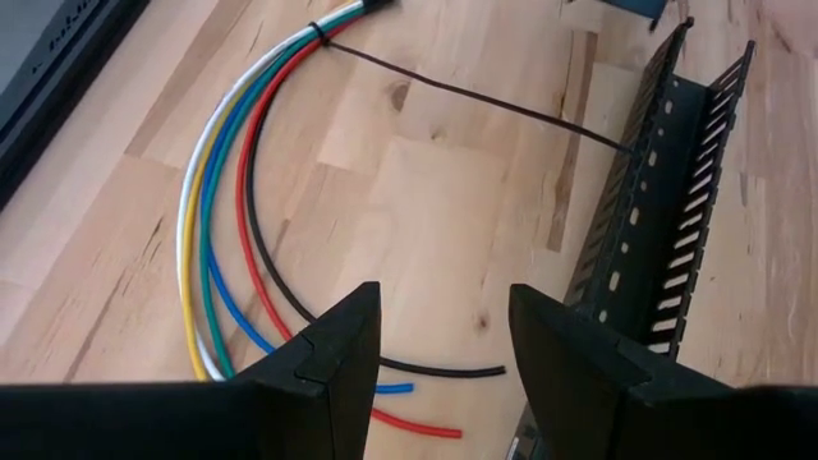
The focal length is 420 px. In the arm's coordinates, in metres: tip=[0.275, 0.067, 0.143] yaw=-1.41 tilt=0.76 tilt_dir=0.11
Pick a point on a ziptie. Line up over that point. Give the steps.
Ziptie: pixel (487, 100)
Spot straight below the gripper: (418, 366)
Gap right in the picture ≈ 0.054 m
Gap up in the picture ≈ 0.191 m
Picture right, in the arm's axes = (cos(yaw), sin(yaw)) = (cos(-1.41), sin(-1.41)) = (0.160, -0.987)
Picture up, in the arm's axes = (-sin(yaw), cos(yaw)) = (0.987, 0.160)
Move = gap right × picture right + gap up × picture up = 0.054 × (0.160, -0.987) + 0.191 × (0.987, 0.160) = (0.197, -0.023) m
Target = tip + move = (0.275, 0.067) + (0.197, -0.023) = (0.472, 0.044) m
Length of the move = √(0.197² + (-0.023)²) = 0.198 m
Lined up before the move (within 0.02 m)? 0.198 ≥ 0.02, so no
